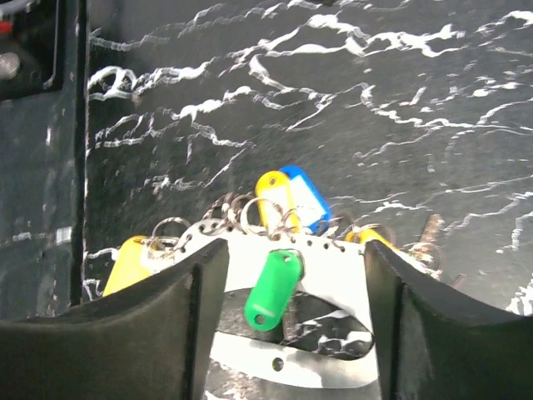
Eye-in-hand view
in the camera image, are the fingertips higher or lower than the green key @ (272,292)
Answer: Higher.
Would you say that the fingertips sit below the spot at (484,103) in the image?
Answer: Yep.
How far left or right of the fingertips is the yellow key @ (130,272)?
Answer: 10.3 centimeters left.
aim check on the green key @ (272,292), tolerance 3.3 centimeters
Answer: Nope.
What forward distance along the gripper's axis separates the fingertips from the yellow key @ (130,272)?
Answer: 2.7 centimeters.
